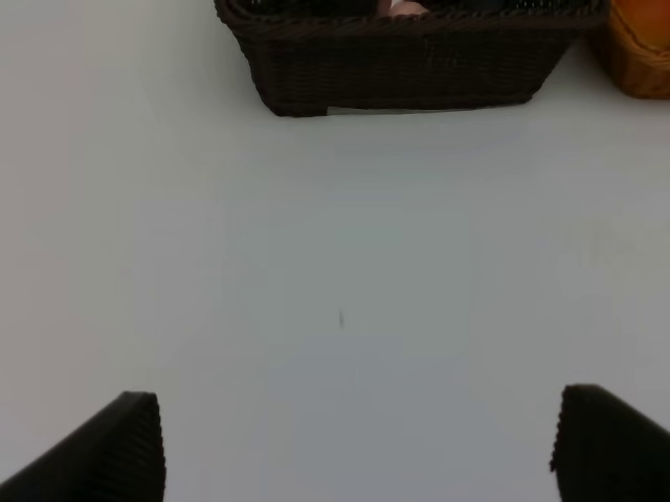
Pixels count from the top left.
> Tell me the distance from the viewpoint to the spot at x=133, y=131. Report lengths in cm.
around 52.2 cm
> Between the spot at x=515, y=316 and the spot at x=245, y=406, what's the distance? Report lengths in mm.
around 188 mm
